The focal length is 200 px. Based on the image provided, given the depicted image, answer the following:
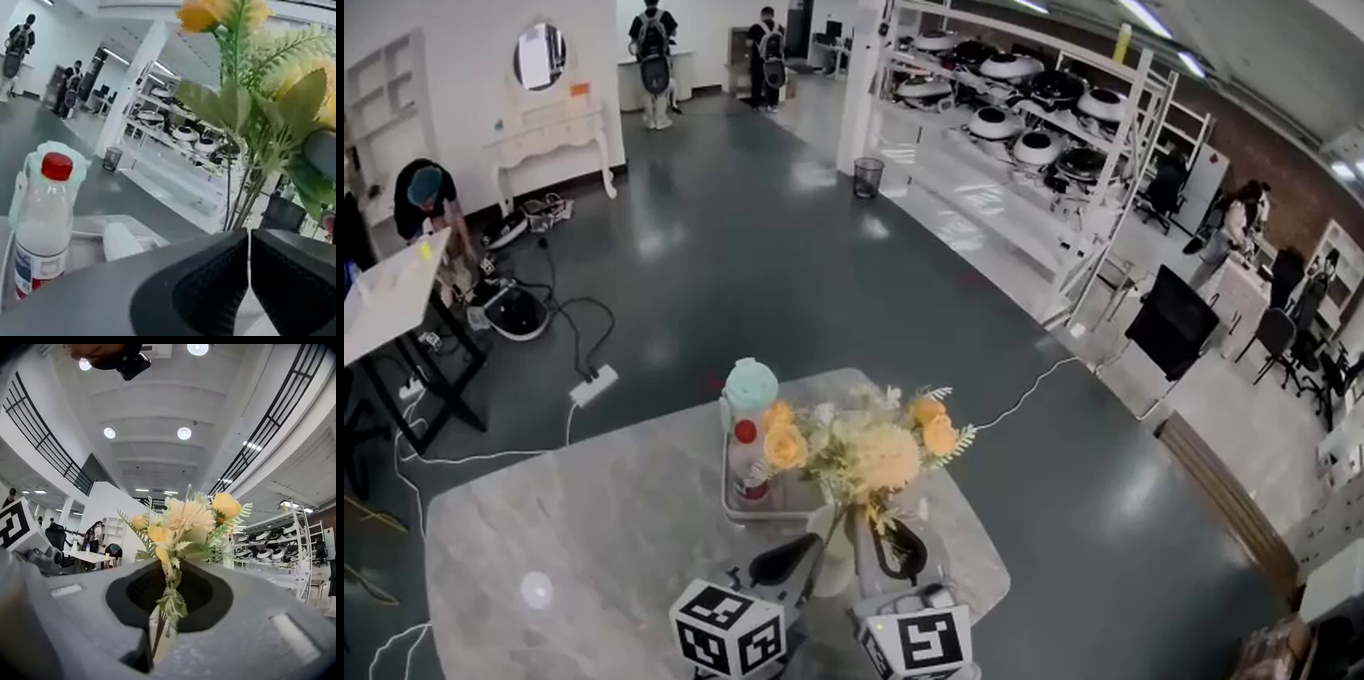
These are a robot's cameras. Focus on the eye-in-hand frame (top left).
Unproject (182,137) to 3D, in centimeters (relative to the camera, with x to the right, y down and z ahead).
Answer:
(18.3, -40.3, 269.0)

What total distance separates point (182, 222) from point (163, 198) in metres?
0.797

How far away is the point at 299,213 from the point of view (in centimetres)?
205.7

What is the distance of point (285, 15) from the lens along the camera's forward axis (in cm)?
164.3

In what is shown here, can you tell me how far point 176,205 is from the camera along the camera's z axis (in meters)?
3.144

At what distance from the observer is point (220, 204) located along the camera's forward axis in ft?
7.574

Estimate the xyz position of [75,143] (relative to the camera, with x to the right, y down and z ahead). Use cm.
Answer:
(-168.8, -39.2, 381.5)

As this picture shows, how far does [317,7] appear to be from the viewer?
1.610 m

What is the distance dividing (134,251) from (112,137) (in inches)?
132.01

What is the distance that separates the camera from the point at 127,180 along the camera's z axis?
315.6 centimetres

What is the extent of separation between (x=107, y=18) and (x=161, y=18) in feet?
5.829

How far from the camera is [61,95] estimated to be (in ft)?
18.311

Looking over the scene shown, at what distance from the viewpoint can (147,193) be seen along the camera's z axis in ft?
9.672

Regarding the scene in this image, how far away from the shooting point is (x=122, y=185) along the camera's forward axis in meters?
2.868

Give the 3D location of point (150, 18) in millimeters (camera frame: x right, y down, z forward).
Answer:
(-483, -2523, 3094)

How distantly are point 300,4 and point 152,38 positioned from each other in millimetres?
2380
